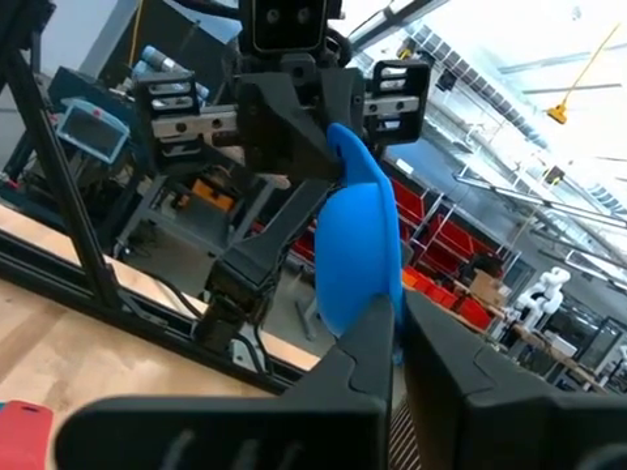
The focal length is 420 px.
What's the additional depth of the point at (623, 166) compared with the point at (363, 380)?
~12.7 feet.
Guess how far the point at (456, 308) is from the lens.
~11.6 feet.
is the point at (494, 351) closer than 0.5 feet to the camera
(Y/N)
Y.
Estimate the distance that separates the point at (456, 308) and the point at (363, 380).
~12.3 feet.
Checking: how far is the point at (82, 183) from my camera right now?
~8.0 feet.
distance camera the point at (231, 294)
~1.9 feet.
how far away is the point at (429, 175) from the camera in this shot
~15.1 feet.
